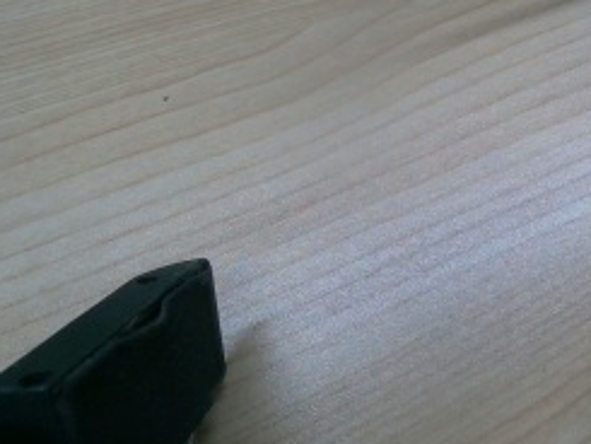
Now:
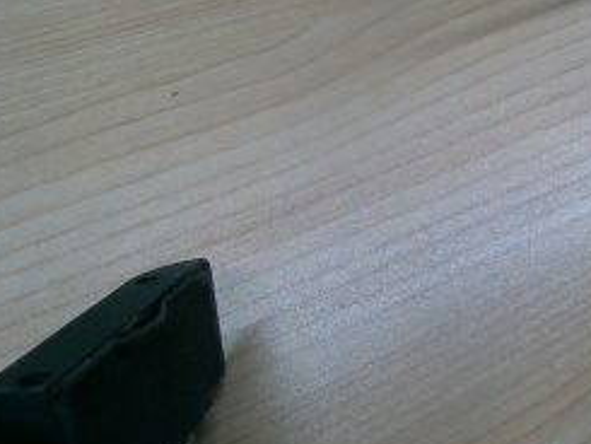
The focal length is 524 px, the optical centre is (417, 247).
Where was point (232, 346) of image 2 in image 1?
[227, 350]
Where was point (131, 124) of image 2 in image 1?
[121, 129]
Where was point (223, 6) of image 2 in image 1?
[213, 10]
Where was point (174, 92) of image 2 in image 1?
[165, 97]
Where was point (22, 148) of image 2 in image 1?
[12, 154]
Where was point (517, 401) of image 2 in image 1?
[510, 406]
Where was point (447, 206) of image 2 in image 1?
[439, 210]
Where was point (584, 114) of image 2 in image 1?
[577, 116]
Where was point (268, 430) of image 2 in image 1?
[260, 437]
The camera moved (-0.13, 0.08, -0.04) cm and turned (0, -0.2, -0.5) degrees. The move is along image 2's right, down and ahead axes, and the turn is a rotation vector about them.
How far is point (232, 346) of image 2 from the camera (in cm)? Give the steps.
Match in image 1: (227, 350)
Lens distortion: small
Corrected for the turn = (227, 350) rotated by (0, 0.2, 0.5) degrees = (228, 348)
Disparity in x = 228 - 232 = -4 px, too small to triangulate
Depth by eye ≈ 10.1 cm
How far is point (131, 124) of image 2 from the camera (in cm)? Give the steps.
Match in image 1: (121, 129)
Lens distortion: small
Corrected for the turn = (121, 129) rotated by (0, 0.2, 0.5) degrees = (124, 127)
Disparity in x = 124 - 131 = -7 px, too small to triangulate
Depth by eye ≈ 12.3 cm
